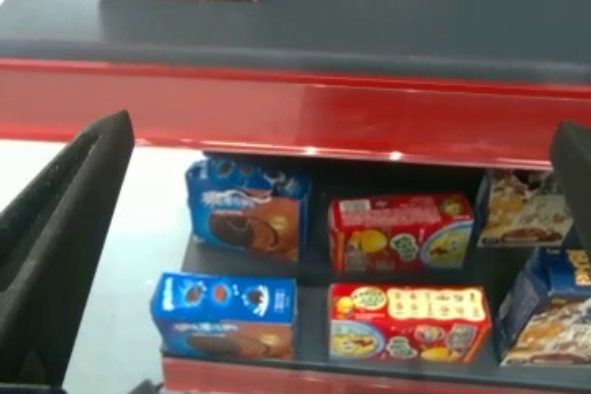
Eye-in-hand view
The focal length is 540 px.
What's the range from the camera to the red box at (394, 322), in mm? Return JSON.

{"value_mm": 493}

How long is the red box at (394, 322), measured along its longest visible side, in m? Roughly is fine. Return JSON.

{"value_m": 0.15}

